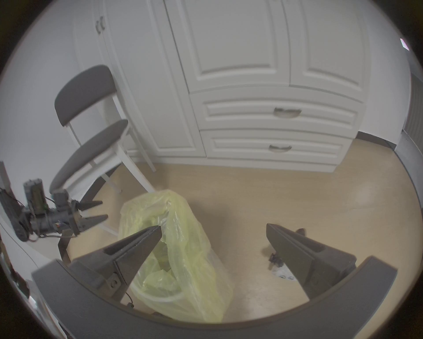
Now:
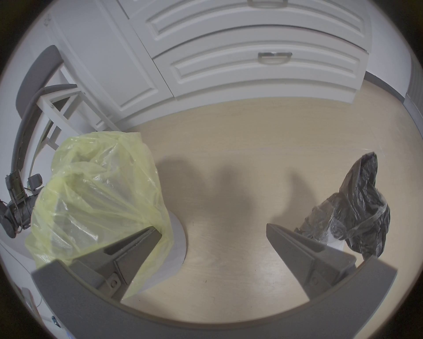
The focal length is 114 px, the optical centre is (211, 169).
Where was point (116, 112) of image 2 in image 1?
[153, 149]
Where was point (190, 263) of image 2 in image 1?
[215, 270]
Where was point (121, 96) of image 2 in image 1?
[163, 142]
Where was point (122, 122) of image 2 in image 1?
[155, 157]
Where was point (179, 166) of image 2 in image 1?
[209, 211]
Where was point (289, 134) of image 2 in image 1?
[278, 200]
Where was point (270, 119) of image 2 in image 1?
[269, 188]
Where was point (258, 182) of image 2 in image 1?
[256, 228]
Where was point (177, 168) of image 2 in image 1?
[207, 212]
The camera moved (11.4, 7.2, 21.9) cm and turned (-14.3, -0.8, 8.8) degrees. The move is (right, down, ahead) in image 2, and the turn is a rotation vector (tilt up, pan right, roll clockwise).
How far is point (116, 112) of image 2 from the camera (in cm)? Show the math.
Match in image 1: (153, 149)
Lens distortion: too large to triangulate
Estimated depth ≈ 49.6 cm
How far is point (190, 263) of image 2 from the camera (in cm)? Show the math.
Match in image 1: (215, 270)
Lens distortion: too large to triangulate
Estimated depth ≈ 20.1 cm
